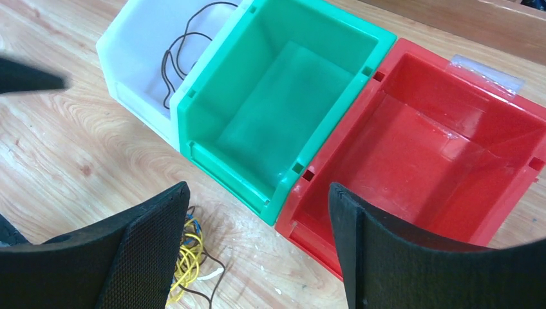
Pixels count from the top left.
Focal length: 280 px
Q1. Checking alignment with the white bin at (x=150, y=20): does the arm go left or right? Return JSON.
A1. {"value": "left"}

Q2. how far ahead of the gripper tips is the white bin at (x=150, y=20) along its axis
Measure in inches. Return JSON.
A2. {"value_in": 8.5}

